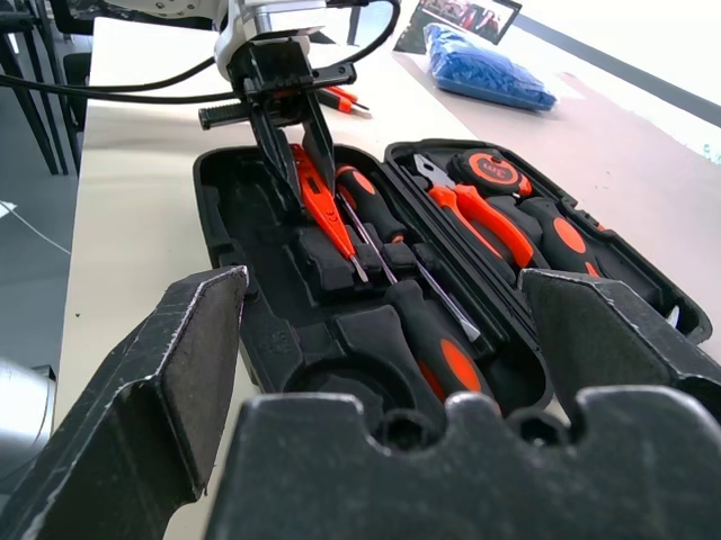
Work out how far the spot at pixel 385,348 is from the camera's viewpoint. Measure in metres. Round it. About 0.22 m
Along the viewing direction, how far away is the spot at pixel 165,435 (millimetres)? About 61 mm
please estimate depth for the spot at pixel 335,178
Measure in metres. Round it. About 0.31 m
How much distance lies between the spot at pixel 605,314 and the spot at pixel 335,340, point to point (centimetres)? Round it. About 16 cm
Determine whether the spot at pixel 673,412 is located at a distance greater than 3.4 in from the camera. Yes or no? No
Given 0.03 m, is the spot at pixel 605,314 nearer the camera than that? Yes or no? No
